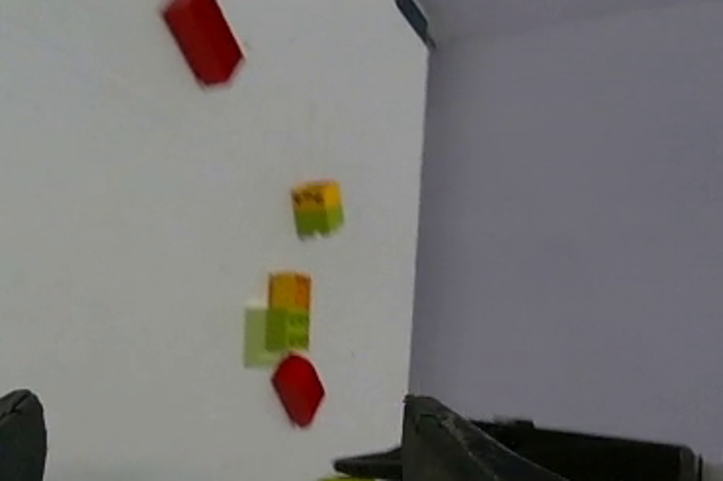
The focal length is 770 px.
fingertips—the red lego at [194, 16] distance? 42 cm
